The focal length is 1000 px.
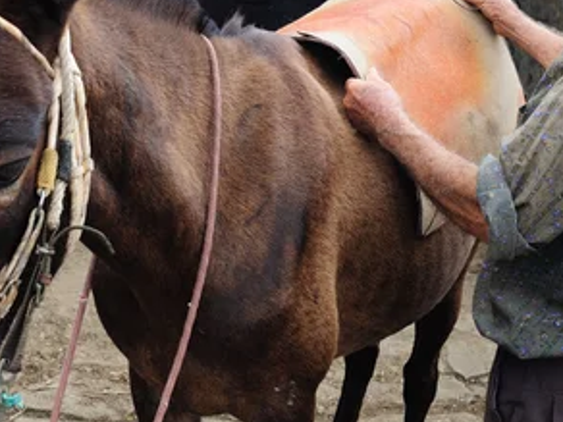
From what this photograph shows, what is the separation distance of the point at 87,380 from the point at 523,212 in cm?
313

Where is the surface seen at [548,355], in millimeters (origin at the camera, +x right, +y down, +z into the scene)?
(562, 304, 2169)

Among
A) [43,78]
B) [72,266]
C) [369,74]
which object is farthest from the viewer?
[72,266]

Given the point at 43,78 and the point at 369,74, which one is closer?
the point at 43,78

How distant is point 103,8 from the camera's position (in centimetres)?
218

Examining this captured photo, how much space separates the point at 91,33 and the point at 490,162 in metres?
0.87

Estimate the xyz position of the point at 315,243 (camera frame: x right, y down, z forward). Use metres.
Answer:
(0.08, 0.08, 2.51)

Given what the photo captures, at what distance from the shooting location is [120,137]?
2.05 meters

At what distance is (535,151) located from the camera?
78.5 inches

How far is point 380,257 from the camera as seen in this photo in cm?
286

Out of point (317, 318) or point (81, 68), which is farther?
point (317, 318)

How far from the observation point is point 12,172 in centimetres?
174

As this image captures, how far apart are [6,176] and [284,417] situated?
1.12 m

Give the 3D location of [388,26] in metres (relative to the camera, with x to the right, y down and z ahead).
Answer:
(0.34, -0.60, 3.23)

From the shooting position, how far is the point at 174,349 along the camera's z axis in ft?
8.14

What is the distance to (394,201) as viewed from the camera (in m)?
2.85

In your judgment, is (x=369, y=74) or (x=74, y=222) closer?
(x=74, y=222)

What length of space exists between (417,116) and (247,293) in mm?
974

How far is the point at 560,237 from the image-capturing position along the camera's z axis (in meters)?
2.17

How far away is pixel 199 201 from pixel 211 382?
1.76ft

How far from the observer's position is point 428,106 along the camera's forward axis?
10.3 feet

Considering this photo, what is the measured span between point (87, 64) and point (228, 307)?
70 cm

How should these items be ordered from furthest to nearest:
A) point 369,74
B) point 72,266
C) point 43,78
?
1. point 72,266
2. point 369,74
3. point 43,78
